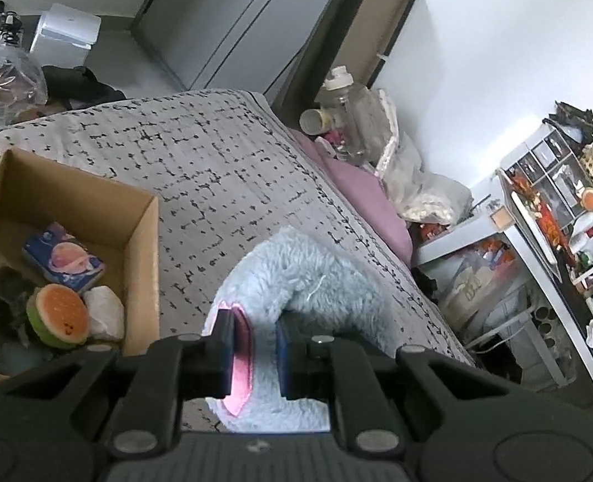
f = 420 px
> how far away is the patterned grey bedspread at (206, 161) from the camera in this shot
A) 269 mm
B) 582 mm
B
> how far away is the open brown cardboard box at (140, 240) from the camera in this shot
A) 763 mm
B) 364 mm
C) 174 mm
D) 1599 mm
B
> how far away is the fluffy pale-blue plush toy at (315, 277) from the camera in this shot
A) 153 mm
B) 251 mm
A
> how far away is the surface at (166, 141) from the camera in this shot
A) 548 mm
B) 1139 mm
A
